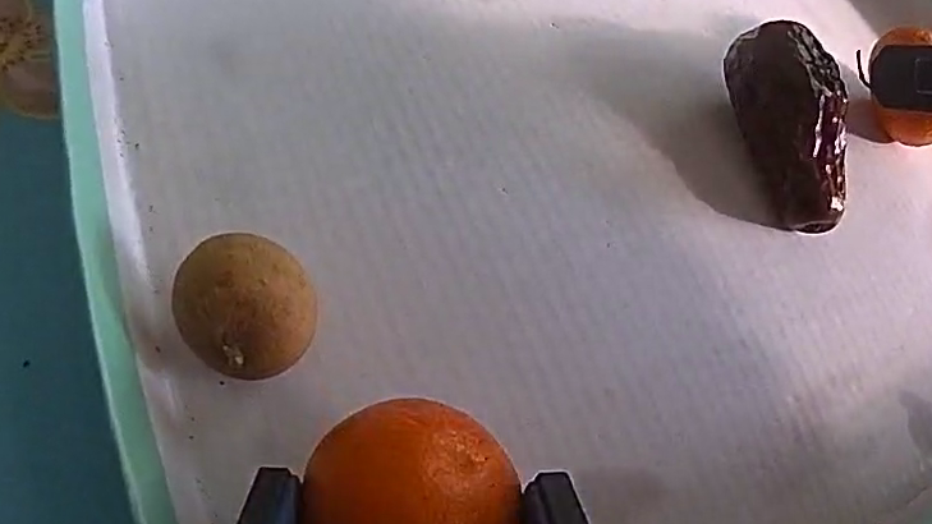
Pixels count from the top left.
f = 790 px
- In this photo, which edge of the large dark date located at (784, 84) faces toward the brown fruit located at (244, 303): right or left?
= left
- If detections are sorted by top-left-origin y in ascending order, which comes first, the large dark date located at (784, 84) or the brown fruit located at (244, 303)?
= the large dark date
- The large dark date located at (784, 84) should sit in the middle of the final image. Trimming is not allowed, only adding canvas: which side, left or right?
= right
